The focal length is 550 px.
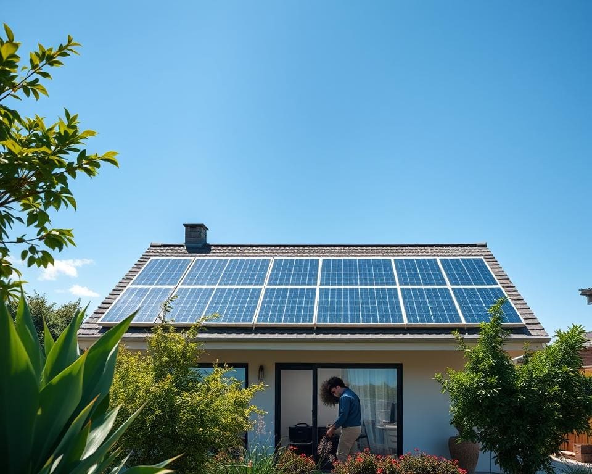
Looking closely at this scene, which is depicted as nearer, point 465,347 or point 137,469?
point 137,469

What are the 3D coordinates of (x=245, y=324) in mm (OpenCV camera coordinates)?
(-1140, 1970, 12273)

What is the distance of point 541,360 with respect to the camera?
30.5 feet

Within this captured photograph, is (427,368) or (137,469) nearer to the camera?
(137,469)

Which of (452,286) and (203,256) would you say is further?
(203,256)

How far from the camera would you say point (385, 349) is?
39.1 feet

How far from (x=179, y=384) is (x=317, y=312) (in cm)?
561

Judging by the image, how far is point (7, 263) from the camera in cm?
472

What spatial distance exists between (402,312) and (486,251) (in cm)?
500

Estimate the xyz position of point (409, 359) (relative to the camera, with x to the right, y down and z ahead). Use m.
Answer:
(2.62, 2.82, 12.59)

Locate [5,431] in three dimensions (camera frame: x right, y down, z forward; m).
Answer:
(-1.36, 0.91, 2.56)

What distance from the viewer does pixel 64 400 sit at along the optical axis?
276 centimetres

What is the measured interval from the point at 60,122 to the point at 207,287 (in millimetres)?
9790

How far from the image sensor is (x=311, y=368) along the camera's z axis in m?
12.7

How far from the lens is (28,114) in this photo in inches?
205

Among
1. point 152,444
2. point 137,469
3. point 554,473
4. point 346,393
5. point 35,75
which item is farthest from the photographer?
point 346,393

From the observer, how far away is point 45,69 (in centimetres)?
460

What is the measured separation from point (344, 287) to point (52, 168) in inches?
403

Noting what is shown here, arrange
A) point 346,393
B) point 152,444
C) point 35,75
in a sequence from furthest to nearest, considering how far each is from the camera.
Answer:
1. point 346,393
2. point 152,444
3. point 35,75

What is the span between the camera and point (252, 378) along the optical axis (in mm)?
12805

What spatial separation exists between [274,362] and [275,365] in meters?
0.06

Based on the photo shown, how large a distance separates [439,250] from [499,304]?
706cm

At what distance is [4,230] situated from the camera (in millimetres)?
4297
